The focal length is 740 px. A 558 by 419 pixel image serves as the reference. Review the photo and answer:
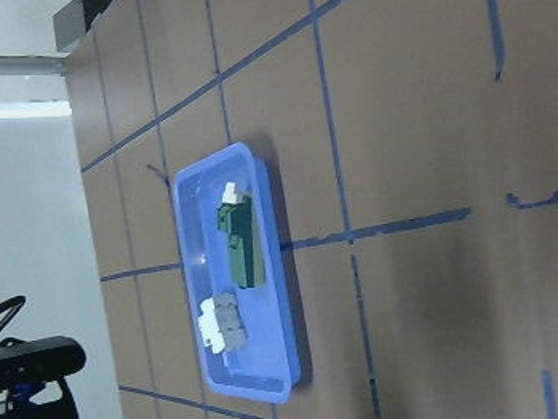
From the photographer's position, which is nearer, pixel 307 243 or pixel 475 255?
pixel 475 255

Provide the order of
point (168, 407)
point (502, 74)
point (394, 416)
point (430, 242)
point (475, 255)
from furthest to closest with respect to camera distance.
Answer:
point (168, 407) > point (394, 416) > point (430, 242) > point (475, 255) > point (502, 74)

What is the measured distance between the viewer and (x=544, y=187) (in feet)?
1.88

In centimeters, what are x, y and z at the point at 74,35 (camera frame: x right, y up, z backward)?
(-41.4, 34.9, -155.2)

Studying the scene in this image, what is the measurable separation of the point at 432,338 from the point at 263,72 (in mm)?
399

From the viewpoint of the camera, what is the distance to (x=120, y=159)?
4.598 ft

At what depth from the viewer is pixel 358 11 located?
75.0 cm

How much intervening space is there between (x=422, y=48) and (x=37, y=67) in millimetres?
1173

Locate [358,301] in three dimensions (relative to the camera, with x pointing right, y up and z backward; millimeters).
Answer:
(87, -99, -798)

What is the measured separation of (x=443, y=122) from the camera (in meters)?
0.66

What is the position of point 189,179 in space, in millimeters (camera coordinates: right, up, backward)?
(-131, 43, -1098)

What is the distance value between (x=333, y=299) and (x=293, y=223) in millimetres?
113

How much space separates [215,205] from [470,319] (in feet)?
1.67

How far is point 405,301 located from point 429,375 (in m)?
0.07

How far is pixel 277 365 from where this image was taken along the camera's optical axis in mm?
969

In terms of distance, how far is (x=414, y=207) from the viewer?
70.4 centimetres

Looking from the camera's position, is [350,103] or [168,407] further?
[168,407]

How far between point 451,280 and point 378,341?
13.8cm

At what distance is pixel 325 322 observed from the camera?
0.86 meters

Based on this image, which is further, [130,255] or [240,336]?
[130,255]

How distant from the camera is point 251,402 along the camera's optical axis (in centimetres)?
104.7

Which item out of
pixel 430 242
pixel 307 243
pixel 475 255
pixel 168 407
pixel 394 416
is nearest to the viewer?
pixel 475 255

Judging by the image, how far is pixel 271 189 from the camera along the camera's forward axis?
0.93m
